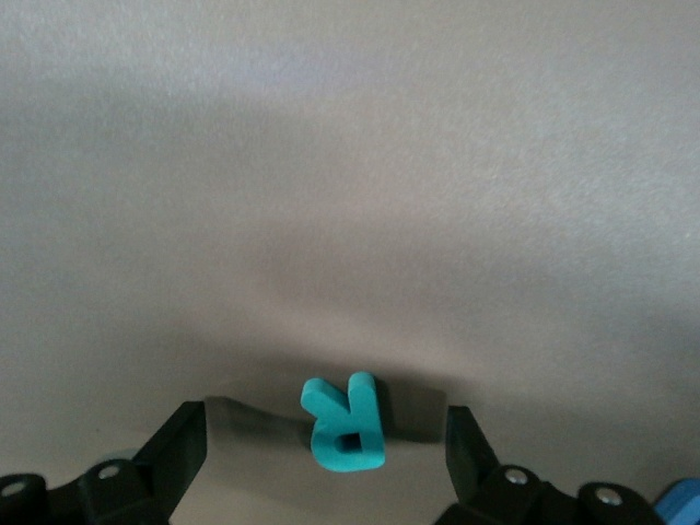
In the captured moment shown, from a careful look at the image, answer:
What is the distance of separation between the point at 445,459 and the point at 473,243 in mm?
82

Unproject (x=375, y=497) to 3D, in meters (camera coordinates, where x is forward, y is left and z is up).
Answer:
(0.160, -0.008, -0.088)

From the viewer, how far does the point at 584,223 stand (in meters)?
0.134

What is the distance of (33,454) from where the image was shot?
0.510 feet

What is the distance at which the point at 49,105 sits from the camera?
0.412ft

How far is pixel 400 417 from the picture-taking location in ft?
0.498

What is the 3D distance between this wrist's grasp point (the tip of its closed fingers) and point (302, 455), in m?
0.014

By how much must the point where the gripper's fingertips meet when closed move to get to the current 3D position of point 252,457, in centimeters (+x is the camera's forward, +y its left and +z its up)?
(-0.8, 2.7, -0.8)

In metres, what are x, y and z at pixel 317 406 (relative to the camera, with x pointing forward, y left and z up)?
(0.142, 0.012, -0.047)

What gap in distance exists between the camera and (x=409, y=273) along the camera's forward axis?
0.139 metres

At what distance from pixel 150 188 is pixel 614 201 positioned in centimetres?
14.6

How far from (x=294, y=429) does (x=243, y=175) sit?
9.1cm

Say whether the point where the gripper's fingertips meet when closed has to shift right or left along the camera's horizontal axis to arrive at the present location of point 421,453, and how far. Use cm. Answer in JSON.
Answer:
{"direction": "right", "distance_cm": 3.5}

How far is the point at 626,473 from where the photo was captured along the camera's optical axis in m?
0.158

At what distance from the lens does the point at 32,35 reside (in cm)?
12.1

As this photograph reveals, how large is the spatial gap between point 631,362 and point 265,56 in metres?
0.157

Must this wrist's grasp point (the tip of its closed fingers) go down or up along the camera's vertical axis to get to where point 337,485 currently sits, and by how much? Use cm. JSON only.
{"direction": "down", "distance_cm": 2.0}

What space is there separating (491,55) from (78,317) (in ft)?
0.512

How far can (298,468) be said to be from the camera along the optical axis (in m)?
0.157

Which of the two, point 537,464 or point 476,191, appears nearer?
point 476,191

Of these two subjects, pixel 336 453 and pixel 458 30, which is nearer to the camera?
pixel 458 30

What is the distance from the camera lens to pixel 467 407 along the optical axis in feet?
0.475

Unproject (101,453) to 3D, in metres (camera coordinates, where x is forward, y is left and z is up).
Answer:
(0.155, 0.093, -0.069)

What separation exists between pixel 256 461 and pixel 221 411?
2.4 cm

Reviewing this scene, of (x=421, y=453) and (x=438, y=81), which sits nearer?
(x=438, y=81)
